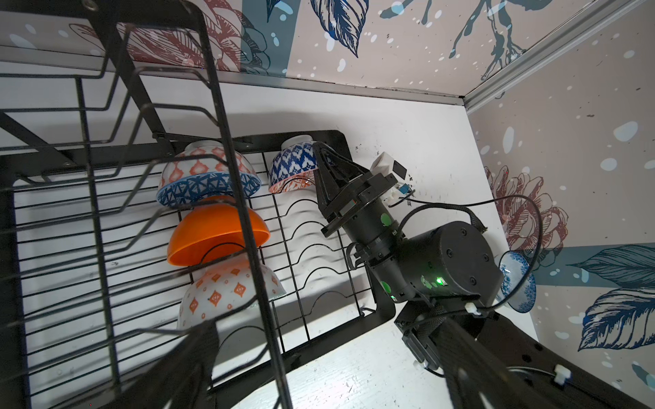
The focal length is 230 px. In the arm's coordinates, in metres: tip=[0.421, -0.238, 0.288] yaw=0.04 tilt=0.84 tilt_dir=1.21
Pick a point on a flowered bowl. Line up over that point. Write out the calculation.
Flowered bowl: pixel (192, 181)
Spot straight below the gripper: (249, 291)
Gap right in the image ≈ -0.078 m
Gap up in the image ≈ 0.109 m
Image right, in the arm's axes = (cos(yaw), sin(yaw)) = (cos(0.04), sin(0.04)) = (0.999, 0.040)
Image up, in the arm's axes = (-sin(yaw), cos(yaw)) = (-0.040, 0.999)
Move = gap right * image right + gap up * image up = -0.078 * (0.999, 0.040) + 0.109 * (-0.040, 0.999) = (-0.082, 0.106) m
Goal = tip + move = (0.421, -0.238) + (-0.082, 0.106) = (0.339, -0.132) m
Length of the move = sqrt((-0.082)^2 + 0.106^2) = 0.134 m
Lined up before the move (within 0.02 m)? 0.134 >= 0.02, so no
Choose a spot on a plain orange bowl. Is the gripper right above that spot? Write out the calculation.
Plain orange bowl: pixel (210, 227)
Spot straight below the gripper: (249, 291)
Gap right in the image ≈ -0.055 m
Gap up in the image ≈ 0.064 m
Image right, in the arm's axes = (cos(yaw), sin(yaw)) = (cos(0.04), sin(0.04)) = (0.999, 0.040)
Image up, in the arm's axes = (-sin(yaw), cos(yaw)) = (-0.040, 0.999)
Move = gap right * image right + gap up * image up = -0.055 * (0.999, 0.040) + 0.064 * (-0.040, 0.999) = (-0.058, 0.062) m
Goal = tip + move = (0.421, -0.238) + (-0.058, 0.062) = (0.363, -0.176) m
Length of the move = sqrt((-0.058)^2 + 0.062^2) = 0.085 m
Lined up (within 0.02 m)? 0.085 >= 0.02, so no
